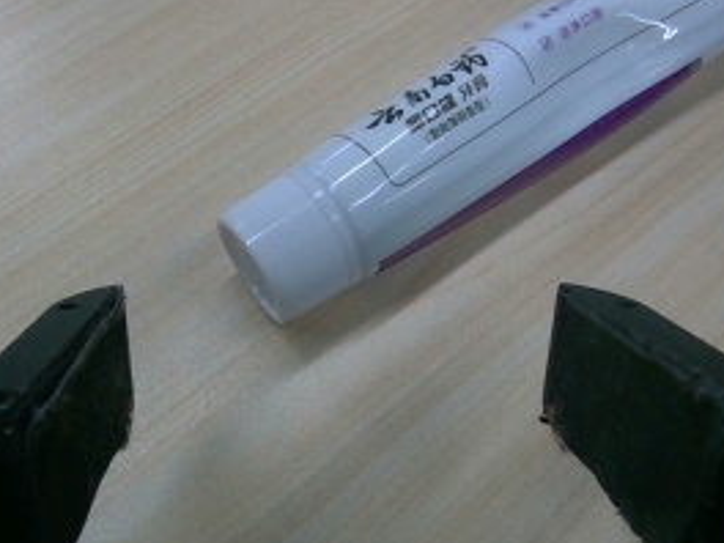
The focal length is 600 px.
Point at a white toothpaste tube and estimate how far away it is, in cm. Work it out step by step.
Position in the image: (547, 86)
Endpoints: (498, 27), (579, 152)
Size in pixels = √((579 - 498)² + (152 - 27)²) = 149 px
Physical size ≈ 3.5 cm
Distance = focal length × physical size / size in pixels = 600 × 3.5 / 149 = 14.1 cm
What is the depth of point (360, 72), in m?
0.17
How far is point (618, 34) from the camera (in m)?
0.14
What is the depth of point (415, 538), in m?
0.12
